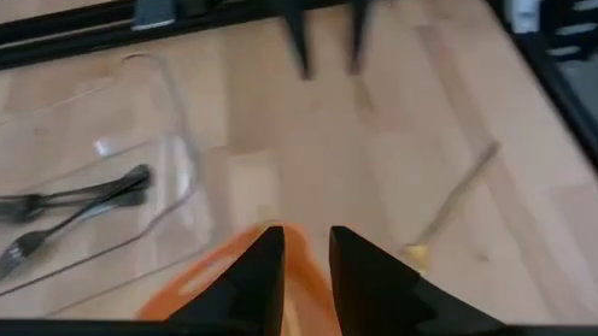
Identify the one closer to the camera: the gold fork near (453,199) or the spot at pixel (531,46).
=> The gold fork near (453,199), I think.
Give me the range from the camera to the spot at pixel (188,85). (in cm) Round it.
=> I'd estimate 46 cm.
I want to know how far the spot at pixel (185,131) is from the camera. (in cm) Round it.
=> The camera is 42 cm from the spot at pixel (185,131).
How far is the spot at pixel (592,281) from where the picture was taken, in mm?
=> About 319 mm from the camera.
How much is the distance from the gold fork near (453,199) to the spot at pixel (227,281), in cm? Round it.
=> Around 33 cm.
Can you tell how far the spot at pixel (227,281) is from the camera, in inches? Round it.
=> That's 3 in.
